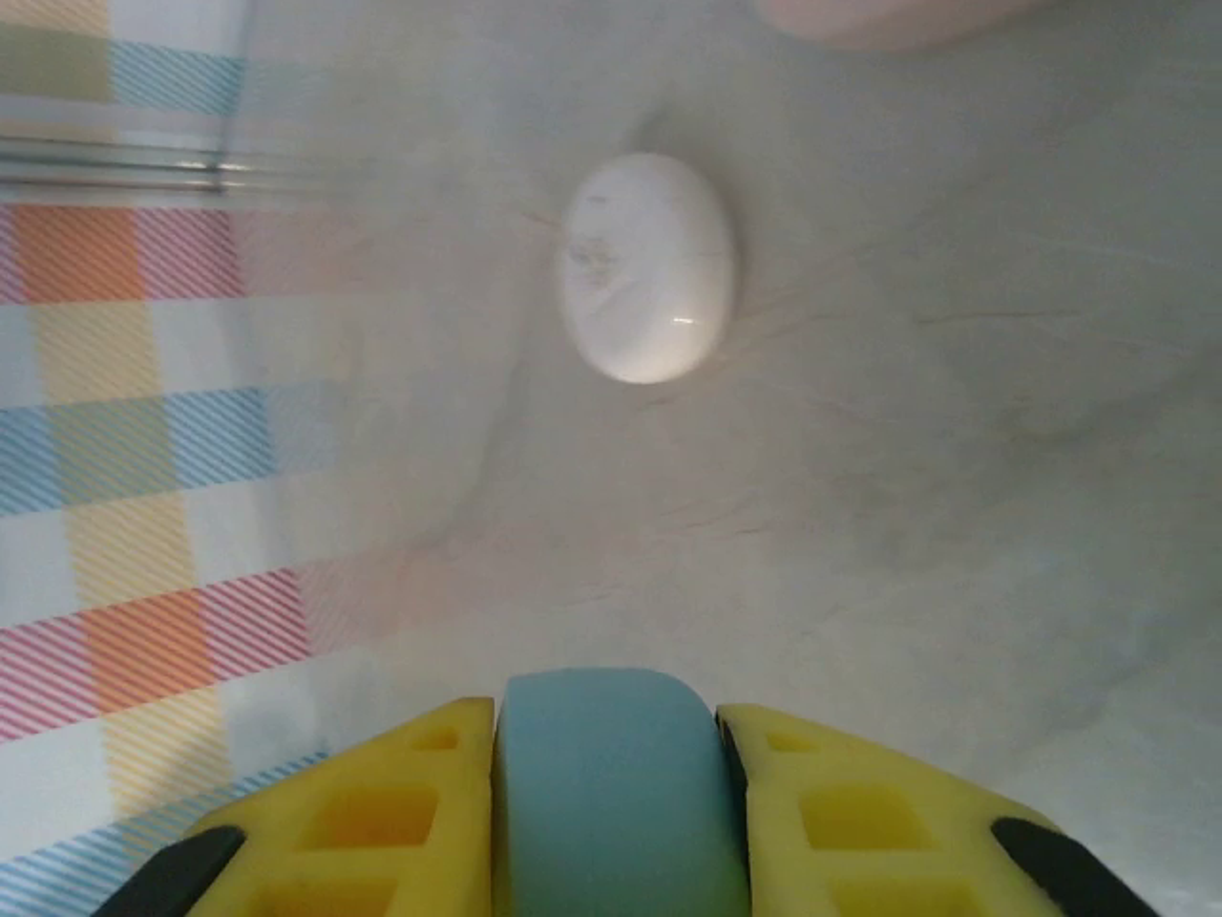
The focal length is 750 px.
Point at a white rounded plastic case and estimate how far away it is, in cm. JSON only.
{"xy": [648, 268], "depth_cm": 15.3}
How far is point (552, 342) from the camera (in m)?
0.228
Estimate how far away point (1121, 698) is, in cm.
10.8
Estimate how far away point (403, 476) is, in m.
0.363
